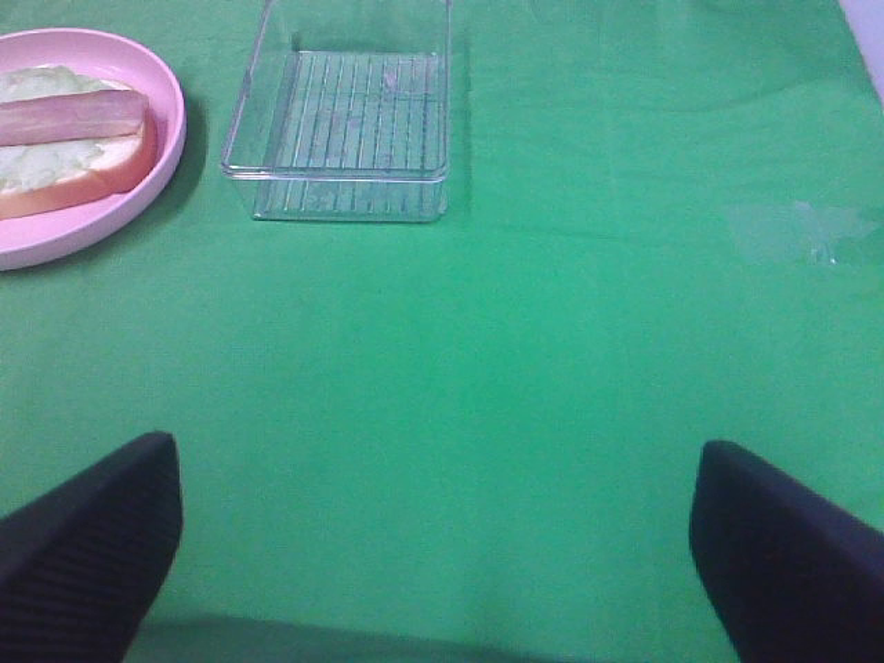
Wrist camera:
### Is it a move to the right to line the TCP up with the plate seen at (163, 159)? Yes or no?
No.

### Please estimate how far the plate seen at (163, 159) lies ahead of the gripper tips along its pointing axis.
About 12.9 inches.

